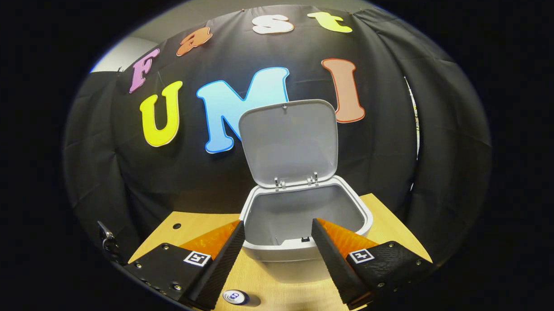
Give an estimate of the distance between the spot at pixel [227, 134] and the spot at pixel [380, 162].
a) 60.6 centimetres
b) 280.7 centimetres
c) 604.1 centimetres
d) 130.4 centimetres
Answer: a) 60.6 centimetres
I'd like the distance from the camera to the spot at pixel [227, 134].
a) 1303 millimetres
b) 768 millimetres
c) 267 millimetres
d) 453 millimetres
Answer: d) 453 millimetres
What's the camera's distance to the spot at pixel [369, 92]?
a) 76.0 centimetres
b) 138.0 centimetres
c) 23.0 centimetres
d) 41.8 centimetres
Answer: d) 41.8 centimetres
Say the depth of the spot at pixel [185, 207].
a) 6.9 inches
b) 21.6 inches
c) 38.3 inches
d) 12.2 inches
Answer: b) 21.6 inches
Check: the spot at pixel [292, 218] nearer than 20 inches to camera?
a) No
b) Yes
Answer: b) Yes
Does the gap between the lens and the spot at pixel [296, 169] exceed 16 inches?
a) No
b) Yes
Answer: a) No
